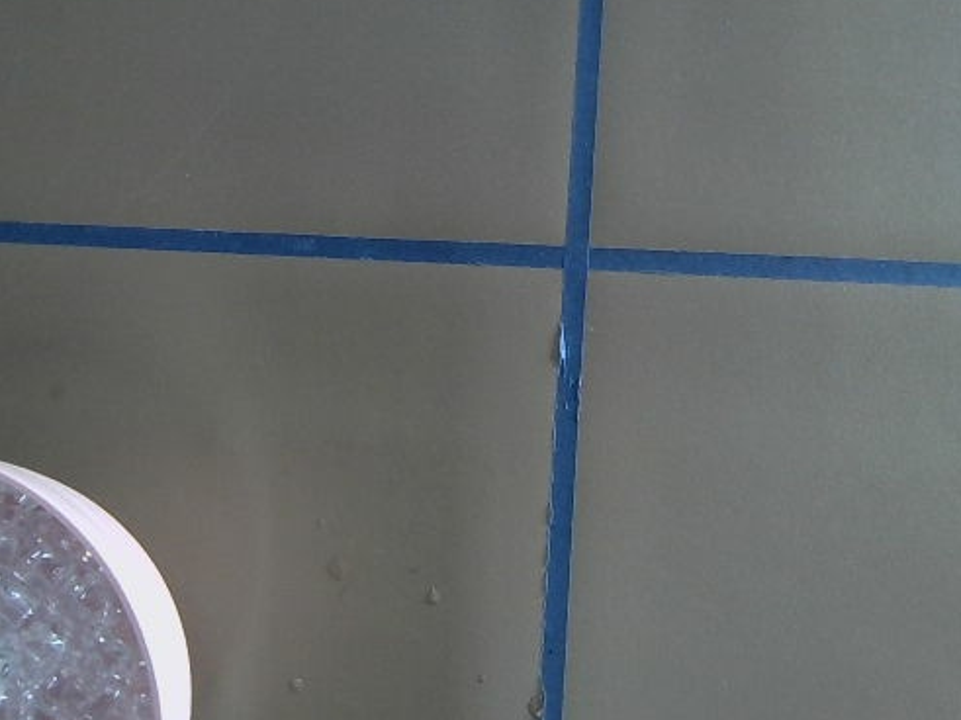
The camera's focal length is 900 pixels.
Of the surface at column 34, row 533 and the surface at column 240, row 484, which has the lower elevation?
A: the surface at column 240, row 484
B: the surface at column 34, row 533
A
